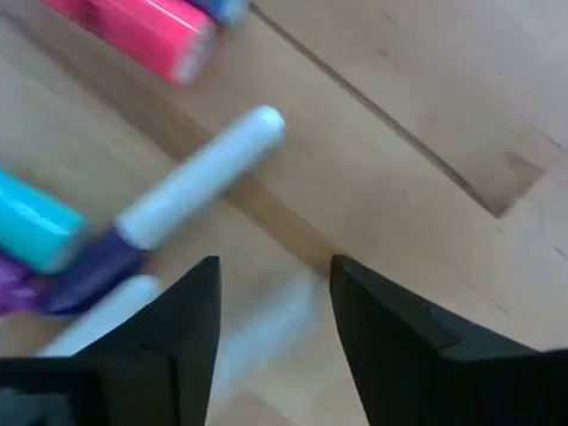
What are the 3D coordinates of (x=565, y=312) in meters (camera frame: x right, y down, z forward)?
(0.081, 0.029, 0.118)

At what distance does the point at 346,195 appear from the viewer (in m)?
0.111

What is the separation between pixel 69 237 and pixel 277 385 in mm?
78

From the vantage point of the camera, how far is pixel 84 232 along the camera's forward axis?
0.351 ft

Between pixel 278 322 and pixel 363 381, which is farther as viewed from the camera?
pixel 278 322

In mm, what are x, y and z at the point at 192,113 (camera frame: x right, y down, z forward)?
(-26, -28, 105)

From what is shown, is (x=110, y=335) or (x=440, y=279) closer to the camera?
(x=110, y=335)

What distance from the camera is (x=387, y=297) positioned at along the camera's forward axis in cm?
8.0

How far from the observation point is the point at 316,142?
107 millimetres

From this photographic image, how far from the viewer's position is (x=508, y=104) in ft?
0.349

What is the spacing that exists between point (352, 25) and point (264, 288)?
0.076 meters

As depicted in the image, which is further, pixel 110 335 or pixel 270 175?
pixel 270 175

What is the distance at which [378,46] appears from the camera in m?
0.103

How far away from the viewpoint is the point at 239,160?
0.103 metres

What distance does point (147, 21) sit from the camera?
86 mm

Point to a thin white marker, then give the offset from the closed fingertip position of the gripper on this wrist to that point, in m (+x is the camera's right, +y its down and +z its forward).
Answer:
(202, 178), offset (-0.022, -0.028, -0.007)

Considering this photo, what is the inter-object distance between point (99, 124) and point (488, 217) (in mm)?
113

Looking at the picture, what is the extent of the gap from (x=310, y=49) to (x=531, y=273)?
0.089 meters
